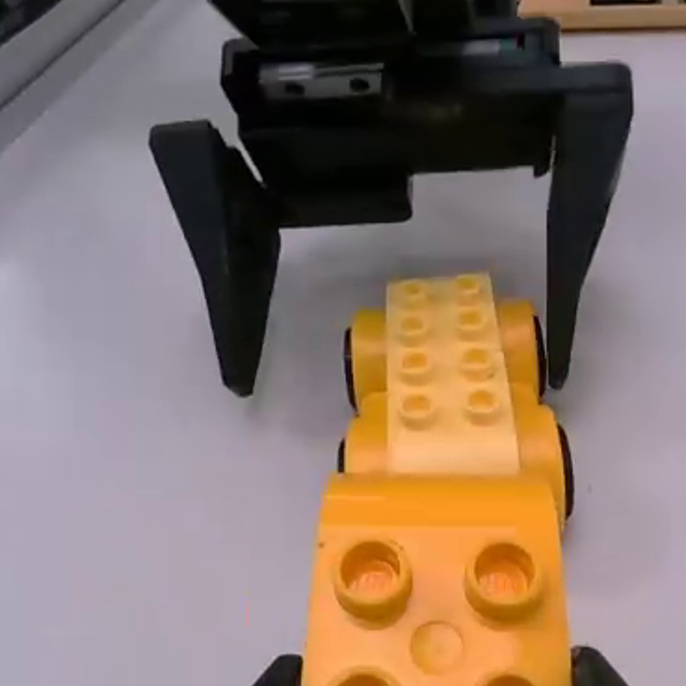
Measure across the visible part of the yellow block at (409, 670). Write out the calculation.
Real size ≈ 3.1 cm
Endpoints: (303, 670), (569, 670)
Apparent size = 569 - 303 = 266 px
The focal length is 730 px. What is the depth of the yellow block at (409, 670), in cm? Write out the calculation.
Distance = focal length · real size / apparent size = 730 · 3.1 / 266 = 8.5 cm
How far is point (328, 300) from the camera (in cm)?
28.6
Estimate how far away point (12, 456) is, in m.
0.24
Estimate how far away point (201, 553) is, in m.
0.21
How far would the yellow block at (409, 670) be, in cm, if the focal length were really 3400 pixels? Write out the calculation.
Distance = focal length · real size / apparent size = 3400 · 3.1 / 266 = 39.6 cm
